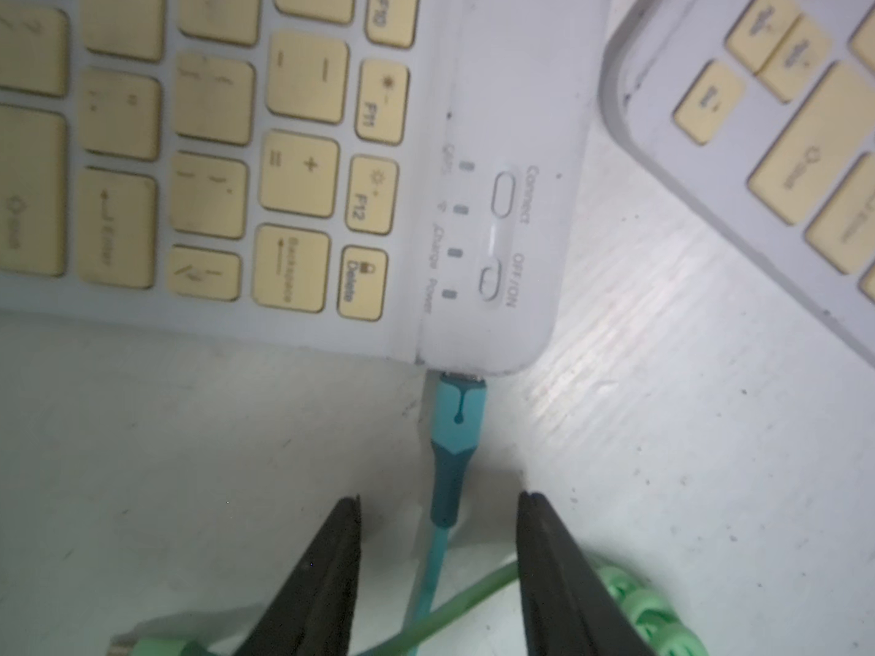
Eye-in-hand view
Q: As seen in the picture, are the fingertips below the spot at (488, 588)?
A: no
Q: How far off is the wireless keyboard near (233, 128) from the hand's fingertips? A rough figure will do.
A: 4 in
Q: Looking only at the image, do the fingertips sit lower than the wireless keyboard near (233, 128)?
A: yes
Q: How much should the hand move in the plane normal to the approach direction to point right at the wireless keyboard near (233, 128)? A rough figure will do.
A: left 2 in; up 3 in
